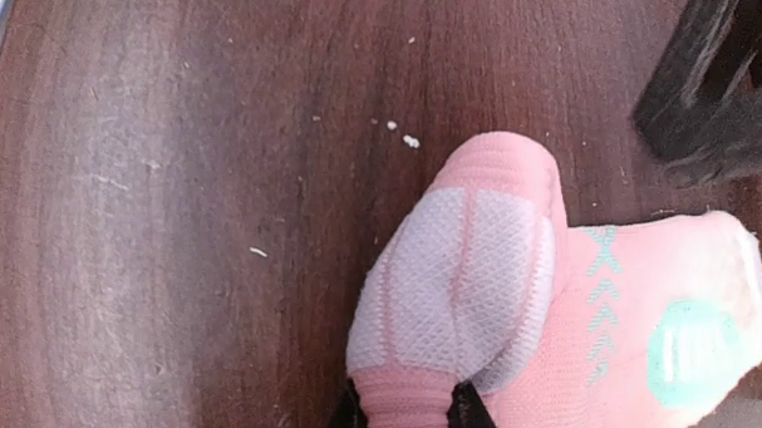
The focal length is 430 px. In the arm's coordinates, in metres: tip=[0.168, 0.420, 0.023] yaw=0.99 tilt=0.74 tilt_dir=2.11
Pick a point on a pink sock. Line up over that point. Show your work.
Pink sock: pixel (453, 305)
Going straight down, the gripper lands at: (390, 379)
Offset right in the picture: about 0.001 m
Offset up in the picture: about 0.024 m
Picture right, in the arm's axes = (cos(yaw), sin(yaw)) = (cos(0.99), sin(0.99)) = (0.549, 0.836)
Picture up, in the arm's axes = (-sin(yaw), cos(yaw)) = (-0.836, 0.549)
Move = offset right * picture right + offset up * picture up = 0.001 * (0.549, 0.836) + 0.024 * (-0.836, 0.549) = (-0.020, 0.014) m
Goal = tip + move = (0.168, 0.420) + (-0.020, 0.014) = (0.148, 0.434) m
Length of the move = sqrt((-0.020)^2 + 0.014^2) = 0.024 m
Lined up before moving (within 0.02 m)? 0.024 >= 0.02, so no
